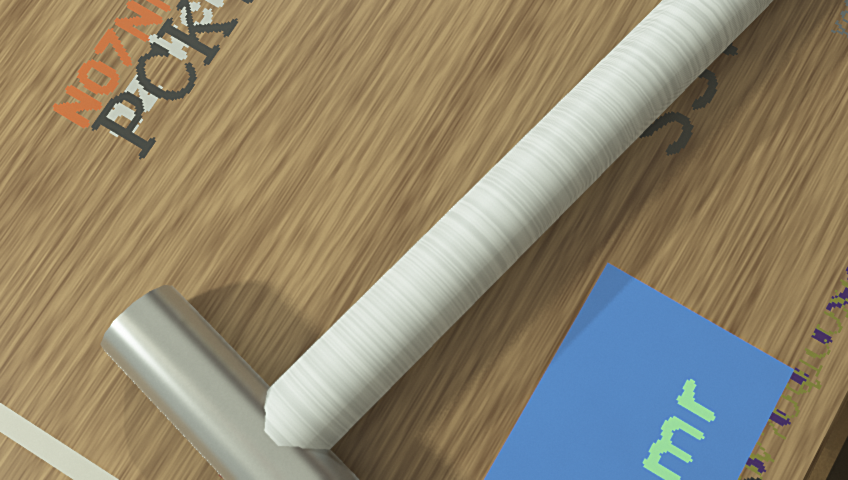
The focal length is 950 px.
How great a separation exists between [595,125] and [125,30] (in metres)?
0.16

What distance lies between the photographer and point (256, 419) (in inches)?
10.29

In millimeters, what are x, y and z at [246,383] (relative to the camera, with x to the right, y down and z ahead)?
(-50, 40, 267)

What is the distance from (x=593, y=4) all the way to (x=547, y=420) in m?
0.14

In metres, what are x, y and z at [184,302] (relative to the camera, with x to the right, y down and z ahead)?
(-0.070, 0.018, 0.278)

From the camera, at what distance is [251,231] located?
299 mm

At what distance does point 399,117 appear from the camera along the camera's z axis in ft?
1.00

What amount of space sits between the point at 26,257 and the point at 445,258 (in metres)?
0.13

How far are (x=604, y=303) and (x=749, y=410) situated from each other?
53 millimetres

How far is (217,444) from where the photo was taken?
0.26 metres

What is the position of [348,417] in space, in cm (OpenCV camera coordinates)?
(-2.1, 5.0, 26.7)

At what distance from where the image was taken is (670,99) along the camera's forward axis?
28.9 centimetres

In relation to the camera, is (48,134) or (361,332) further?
(48,134)

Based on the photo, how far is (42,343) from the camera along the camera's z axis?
0.29 metres

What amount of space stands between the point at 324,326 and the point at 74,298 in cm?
7.8

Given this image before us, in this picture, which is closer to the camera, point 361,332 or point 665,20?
point 361,332

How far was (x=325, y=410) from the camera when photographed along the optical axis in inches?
10.33

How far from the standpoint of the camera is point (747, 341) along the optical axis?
29.0cm

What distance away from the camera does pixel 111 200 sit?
0.30 metres

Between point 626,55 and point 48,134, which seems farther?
point 48,134

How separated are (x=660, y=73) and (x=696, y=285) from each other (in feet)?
0.22
